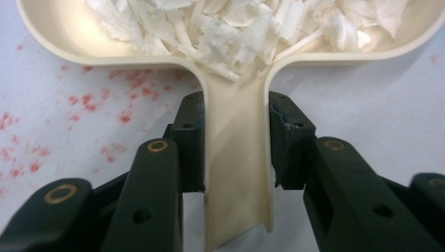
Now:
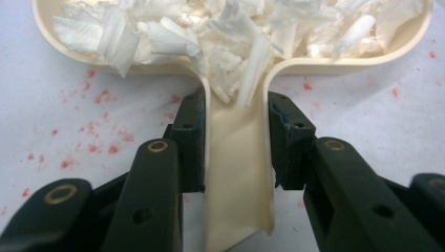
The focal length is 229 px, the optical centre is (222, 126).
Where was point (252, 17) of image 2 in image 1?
out of view
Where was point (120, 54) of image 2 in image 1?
out of view
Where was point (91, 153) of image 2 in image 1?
[16, 177]
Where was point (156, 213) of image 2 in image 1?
on the gripper
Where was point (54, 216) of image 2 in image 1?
on the gripper
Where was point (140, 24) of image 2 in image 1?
out of view
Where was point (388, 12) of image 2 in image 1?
out of view
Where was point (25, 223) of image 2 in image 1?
on the gripper
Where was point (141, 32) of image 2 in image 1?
out of view
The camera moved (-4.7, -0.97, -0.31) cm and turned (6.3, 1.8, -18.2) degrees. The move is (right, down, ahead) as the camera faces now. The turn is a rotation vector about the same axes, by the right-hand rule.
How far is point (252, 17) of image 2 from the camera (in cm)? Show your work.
Match in image 1: out of view, so can't triangulate
Depth ≈ 9.1 cm
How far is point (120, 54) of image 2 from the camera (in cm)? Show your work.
Match in image 1: out of view, so can't triangulate
Depth ≈ 8.6 cm
